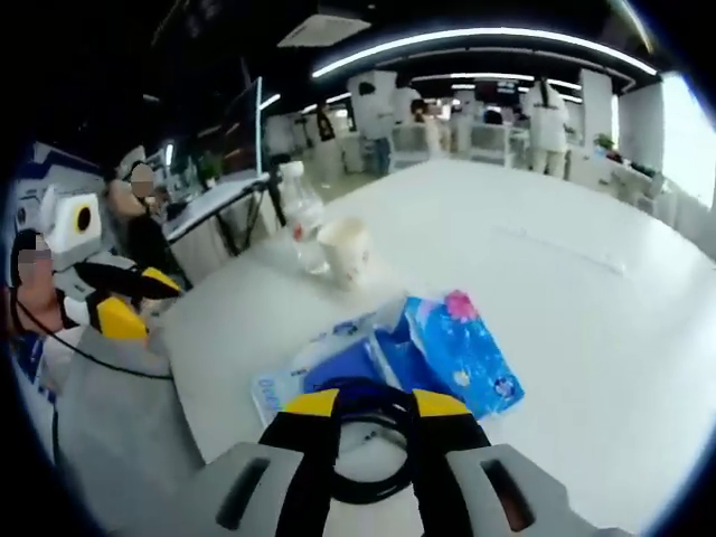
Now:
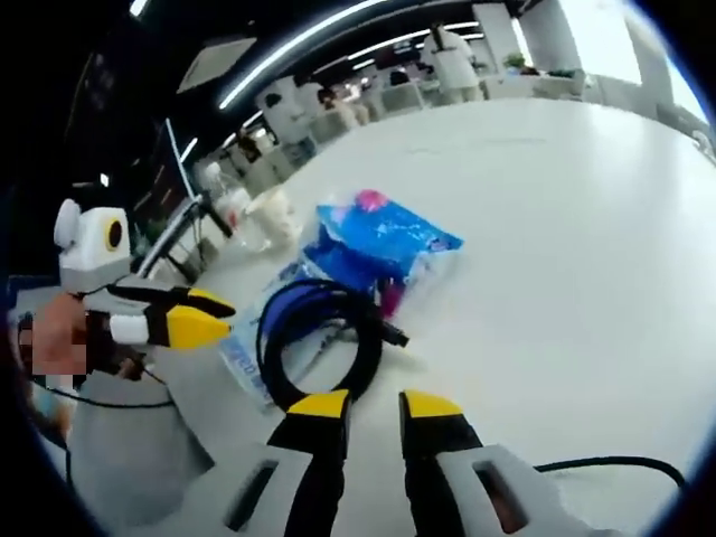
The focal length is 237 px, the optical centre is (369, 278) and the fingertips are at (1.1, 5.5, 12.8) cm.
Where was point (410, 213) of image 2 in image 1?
[490, 336]
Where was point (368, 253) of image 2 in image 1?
[442, 379]
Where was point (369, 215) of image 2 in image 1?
[452, 323]
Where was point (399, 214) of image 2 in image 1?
[482, 334]
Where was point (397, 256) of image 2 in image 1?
[465, 391]
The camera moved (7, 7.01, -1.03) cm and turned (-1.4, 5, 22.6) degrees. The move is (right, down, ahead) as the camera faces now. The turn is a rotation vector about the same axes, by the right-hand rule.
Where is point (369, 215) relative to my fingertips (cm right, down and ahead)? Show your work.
In image 1: (452, 323)
Lens distortion: small
Without the rotation = (452, 323) rotated by (1.4, -5, -22.6) degrees = (439, 286)
Parallax in y = 286 - 215 = 71 px
Pixels from centre = 286 - 278 = 8 px
Depth = (focal length * move down - pixels from centre * move ahead) / parallax = (237 * 7.01 - 8 * (-1.03)) / 71 = (1661.37 - (-8.24)) / 71 = 1669.61 / 71 = 23.5 cm
Right of the camera ≈ 0.1 cm
Down from the camera ≈ -6.5 cm
From the fingertips = (right, down, depth) - fingertips = (0.1, -6.5, 23.5) - (1.1, 5.5, 12.8) = (-1.0, -12.0, 10.7) cm
Between the fingers? no
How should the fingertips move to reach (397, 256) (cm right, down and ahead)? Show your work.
In image 1: (465, 391)
Lens distortion: too large to triangulate
Estimated depth ≈ 16.6 cm
Right of the camera = (x - centre x) * depth / focal length = (397 - 369) * 16.6 / 237 = 2.0 cm
Down from the camera = (y - centre y) * depth / focal length = (256 - 278) * 16.6 / 237 = -1.5 cm
From the fingertips = (right, down, depth) - fingertips = (2.0, -1.5, 16.6) - (1.1, 5.5, 12.8) = (0.9, -7.0, 3.8) cm
Between the fingers? no
